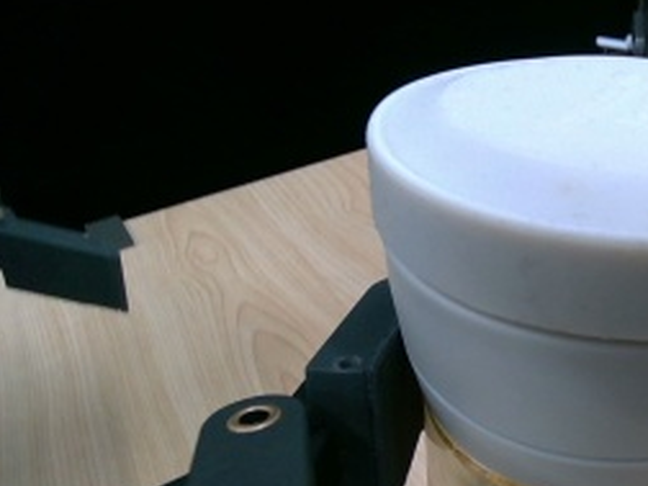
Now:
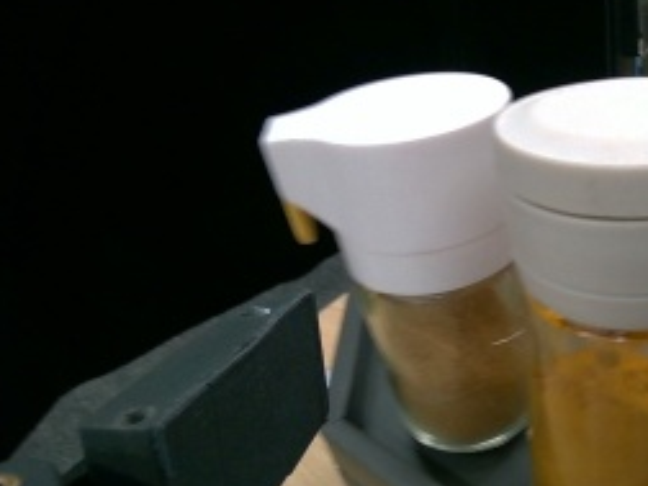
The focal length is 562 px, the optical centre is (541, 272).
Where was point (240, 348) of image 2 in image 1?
on the gripper
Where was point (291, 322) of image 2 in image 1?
on the gripper
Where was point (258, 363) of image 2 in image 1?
on the gripper
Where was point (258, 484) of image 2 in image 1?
on the gripper
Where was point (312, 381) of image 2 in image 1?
on the gripper
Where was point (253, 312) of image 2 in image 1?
on the gripper
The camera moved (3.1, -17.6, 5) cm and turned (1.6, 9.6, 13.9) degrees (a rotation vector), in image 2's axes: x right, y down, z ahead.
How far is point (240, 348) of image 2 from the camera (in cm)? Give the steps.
In image 1: it moves with the camera, so can't triangulate
Depth by eye ≈ 7.2 cm
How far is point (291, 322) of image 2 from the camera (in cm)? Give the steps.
In image 1: it moves with the camera, so can't triangulate
Depth by eye ≈ 8.3 cm
